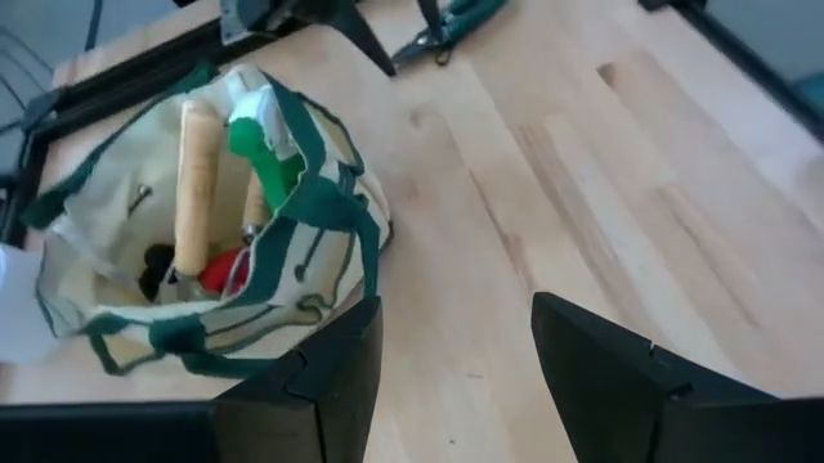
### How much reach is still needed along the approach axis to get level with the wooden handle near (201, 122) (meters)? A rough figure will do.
Looks like 0.18 meters.

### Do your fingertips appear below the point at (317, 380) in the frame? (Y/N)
N.

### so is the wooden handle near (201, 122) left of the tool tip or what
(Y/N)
Y

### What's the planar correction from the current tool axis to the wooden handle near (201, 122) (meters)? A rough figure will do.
You'd move 0.15 meters to the left and 0.03 meters up.

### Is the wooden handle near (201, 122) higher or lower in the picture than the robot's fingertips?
The wooden handle near (201, 122) is higher in the picture.

